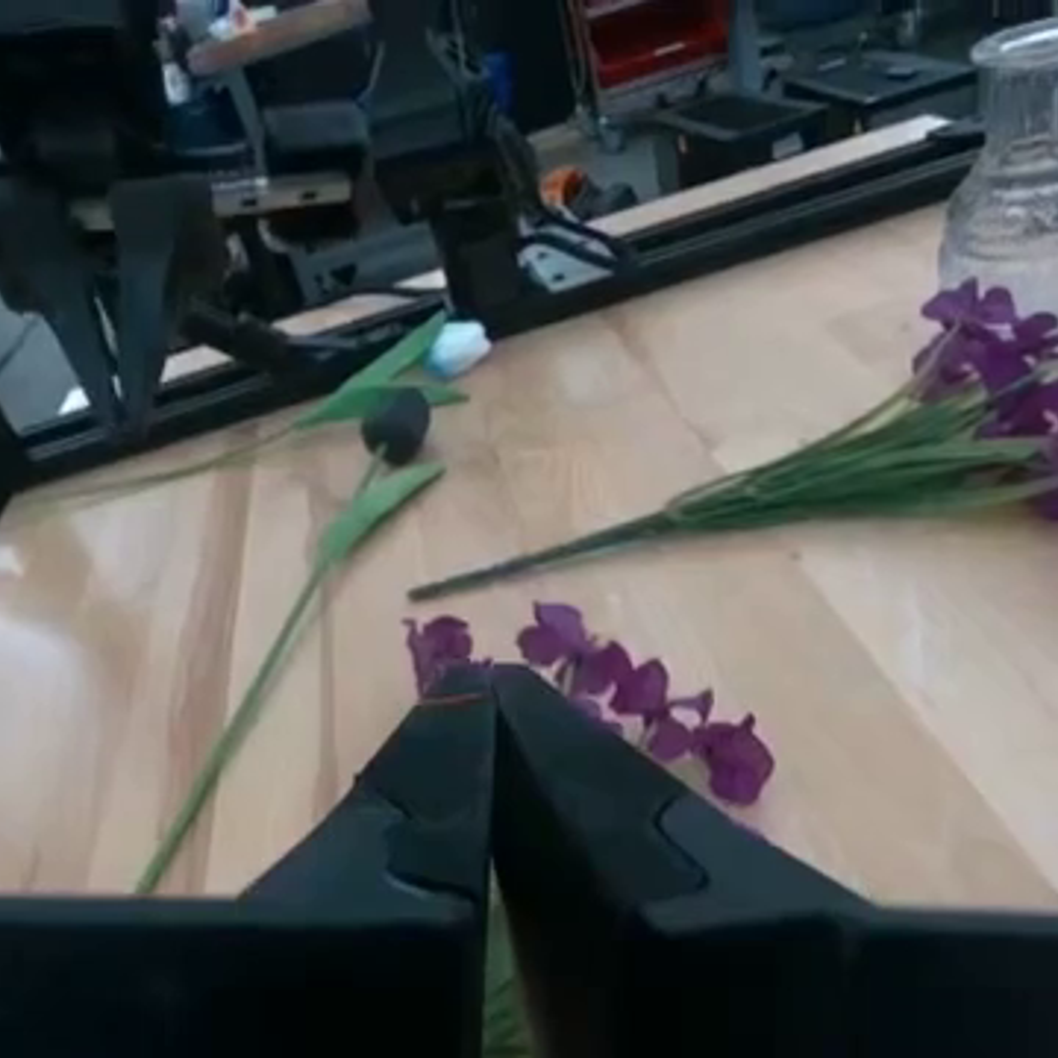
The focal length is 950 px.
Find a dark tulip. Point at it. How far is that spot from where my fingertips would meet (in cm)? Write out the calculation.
Where the fingertips would meet: pixel (495, 695), depth ≈ 10.9 cm
Dark tulip: pixel (395, 427), depth ≈ 51.7 cm
Forward = object depth − fingertip depth = 51.7 − 10.9 = 40.8 cm
Right of the fingertips ≈ -1.5 cm
Down from the fingertips ≈ -7.6 cm
Total distance = √(forward² + right² + down²) = √(40.8² + (-1.5)² + (-7.6)²) = 41.5 cm
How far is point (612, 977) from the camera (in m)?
0.064
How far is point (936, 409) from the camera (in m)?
0.385
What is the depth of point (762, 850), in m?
0.063
